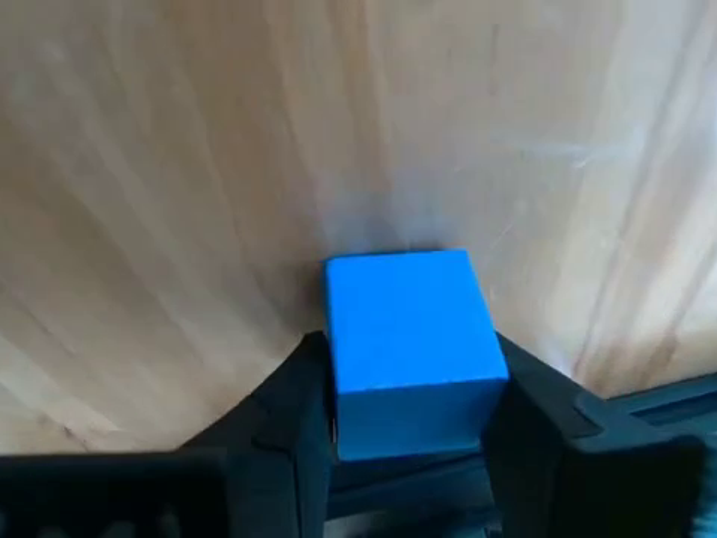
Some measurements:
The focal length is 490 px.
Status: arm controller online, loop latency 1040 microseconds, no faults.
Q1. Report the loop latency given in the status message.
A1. 1040 microseconds

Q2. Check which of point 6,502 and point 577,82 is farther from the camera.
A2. point 577,82

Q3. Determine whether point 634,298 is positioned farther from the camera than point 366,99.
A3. yes

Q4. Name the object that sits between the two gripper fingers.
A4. a blue cube

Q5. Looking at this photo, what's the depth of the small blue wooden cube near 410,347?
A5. approx. 3.3in

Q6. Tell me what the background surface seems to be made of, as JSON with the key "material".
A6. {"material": "wood"}

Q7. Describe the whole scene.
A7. A bright blue cube sits between the black fingers of a gripper at the bottom of the view. Behind it is a light brown wood-grain surface with a slight sheen and a few pale scuffs.

